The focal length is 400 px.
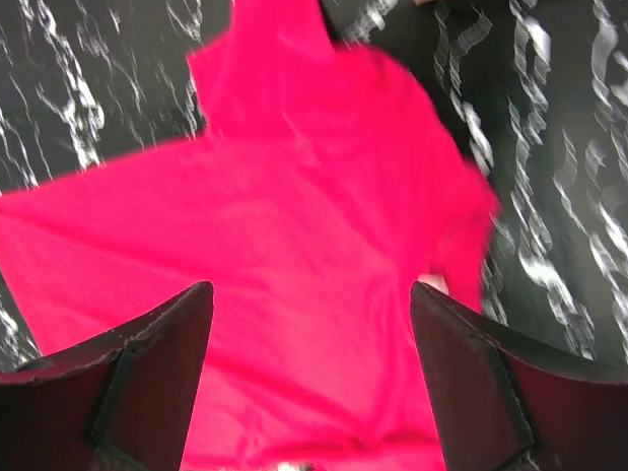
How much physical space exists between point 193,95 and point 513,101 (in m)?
0.290

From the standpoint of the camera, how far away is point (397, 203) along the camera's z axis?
35.6cm

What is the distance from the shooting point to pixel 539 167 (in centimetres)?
32.2

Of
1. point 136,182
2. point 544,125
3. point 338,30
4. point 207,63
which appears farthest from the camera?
point 136,182

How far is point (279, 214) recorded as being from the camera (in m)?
0.396

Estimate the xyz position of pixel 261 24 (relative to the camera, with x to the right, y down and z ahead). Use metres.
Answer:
(-0.046, -0.182, 0.343)

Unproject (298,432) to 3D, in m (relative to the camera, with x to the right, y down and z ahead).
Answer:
(-0.018, 0.233, 0.465)

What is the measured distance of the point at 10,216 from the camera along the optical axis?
19.88 inches

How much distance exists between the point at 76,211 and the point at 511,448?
0.516 metres

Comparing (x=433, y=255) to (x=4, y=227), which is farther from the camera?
(x=4, y=227)

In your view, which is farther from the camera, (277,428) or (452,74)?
(277,428)

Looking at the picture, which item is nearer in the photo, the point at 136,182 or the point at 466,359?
the point at 466,359

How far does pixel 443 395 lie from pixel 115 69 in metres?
0.438

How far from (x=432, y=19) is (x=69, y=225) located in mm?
456

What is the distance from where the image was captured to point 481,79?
1.040 feet

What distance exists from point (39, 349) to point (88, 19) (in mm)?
450

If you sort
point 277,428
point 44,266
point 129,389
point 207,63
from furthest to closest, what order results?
1. point 44,266
2. point 277,428
3. point 207,63
4. point 129,389

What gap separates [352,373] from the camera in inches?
16.72

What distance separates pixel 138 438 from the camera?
88 mm

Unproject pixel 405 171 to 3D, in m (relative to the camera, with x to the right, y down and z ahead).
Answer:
(0.079, -0.056, 0.346)

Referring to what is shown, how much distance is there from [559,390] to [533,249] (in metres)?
0.319

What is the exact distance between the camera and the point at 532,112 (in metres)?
0.313

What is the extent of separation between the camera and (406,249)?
1.196 ft
